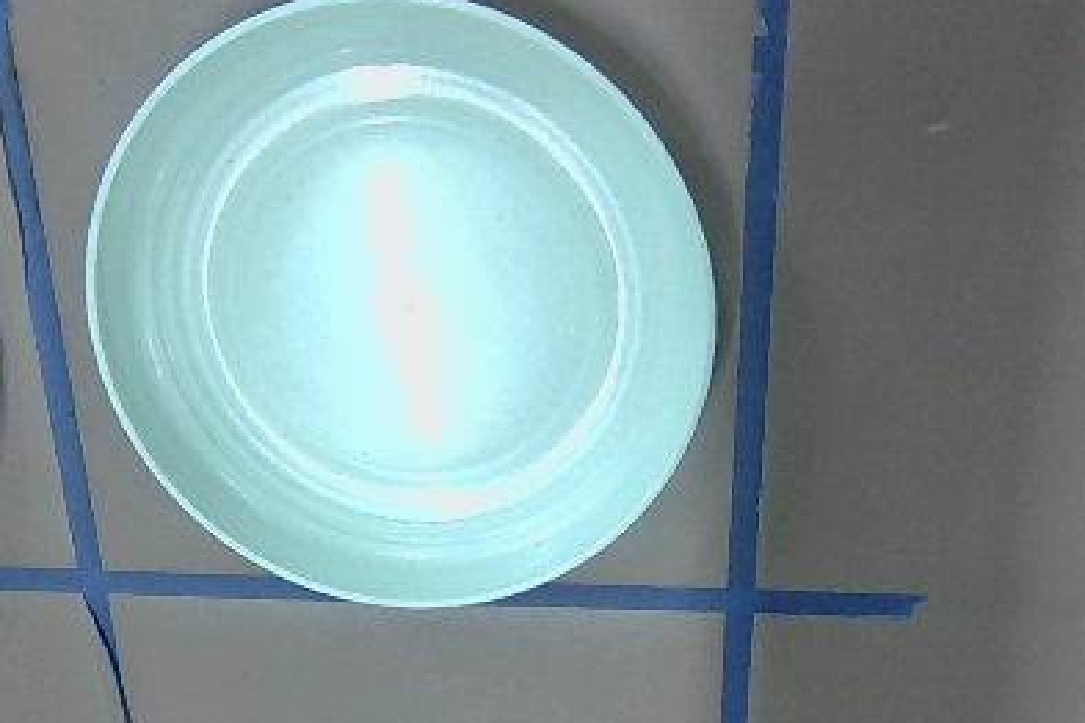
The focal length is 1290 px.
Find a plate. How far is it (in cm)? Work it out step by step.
Pixel: (404, 280)
Edge pixels: (89, 298), (713, 298)
Apparent size = 713 - 89 = 624 px
Physical size ~ 19.5 cm
Distance from the camera = focal length * physical size / apparent size = 1290 * 19.5 / 624 = 40.3 cm
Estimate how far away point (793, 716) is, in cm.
47.1
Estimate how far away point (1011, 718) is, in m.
0.464
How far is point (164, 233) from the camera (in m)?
0.406
